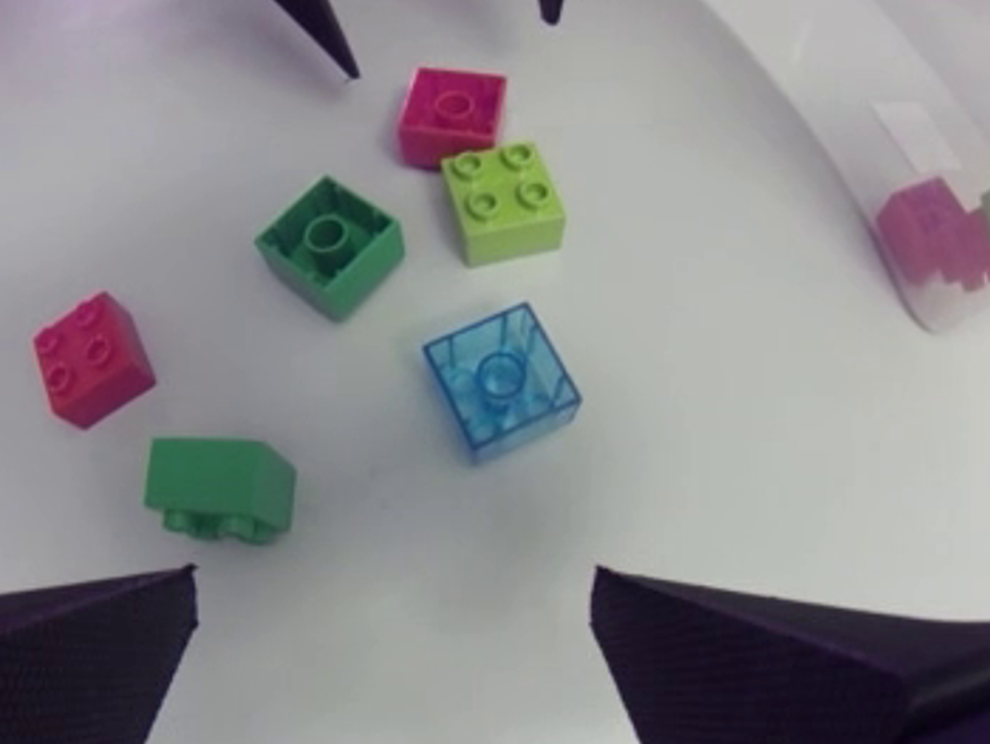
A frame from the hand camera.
Sliding the translucent blue brick seen at (504, 383) over to the lime green brick seen at (499, 185) would move it in the image in this vertical direction: up.
The translucent blue brick seen at (504, 383) is the target; the vertical direction the pink brick seen at (448, 125) needs to travel in the image is down.
